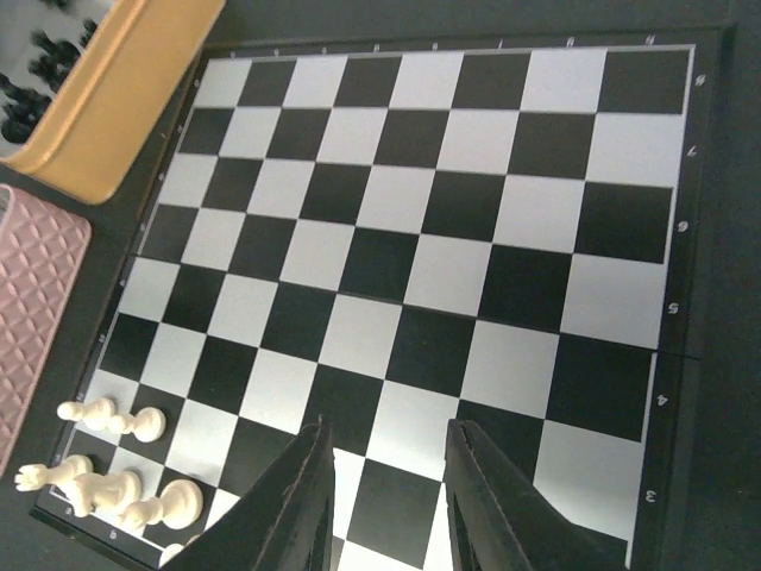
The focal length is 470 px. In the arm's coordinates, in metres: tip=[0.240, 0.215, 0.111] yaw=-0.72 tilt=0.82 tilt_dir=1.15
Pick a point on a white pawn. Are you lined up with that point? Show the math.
White pawn: at (146, 425)
Going straight down, the gripper lands at: (458, 444)
Error right in the picture ≈ -0.143 m
Error up in the picture ≈ 0.007 m
Picture right, in the arm's axes = (cos(yaw), sin(yaw)) = (cos(-0.72), sin(-0.72)) = (0.752, -0.659)
Picture up, in the arm's axes = (-sin(yaw), cos(yaw)) = (0.659, 0.752)
Move = error right × picture right + error up × picture up = -0.143 × (0.752, -0.659) + 0.007 × (0.659, 0.752) = (-0.103, 0.100) m
Target = tip + move = (0.240, 0.215) + (-0.103, 0.100) = (0.137, 0.315) m
Length of the move = √((-0.103)² + 0.100²) = 0.144 m
Lined up (within 0.02 m)? 0.144 ≥ 0.02, so no
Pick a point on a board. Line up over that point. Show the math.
Board: at (400, 238)
Going straight down, the gripper lands at: (458, 444)
Error right in the picture ≈ -0.022 m
Error up in the picture ≈ 0.087 m
Picture right, in the arm's axes = (cos(yaw), sin(yaw)) = (cos(-0.72), sin(-0.72)) = (0.752, -0.659)
Picture up, in the arm's axes = (-sin(yaw), cos(yaw)) = (0.659, 0.752)
Move = error right × picture right + error up × picture up = -0.022 × (0.752, -0.659) + 0.087 × (0.659, 0.752) = (0.041, 0.080) m
Target = tip + move = (0.240, 0.215) + (0.041, 0.080) = (0.281, 0.295) m
Length of the move = √(0.041² + 0.080²) = 0.090 m
Lined up before moving (within 0.02 m)? 0.090 ≥ 0.02, so no
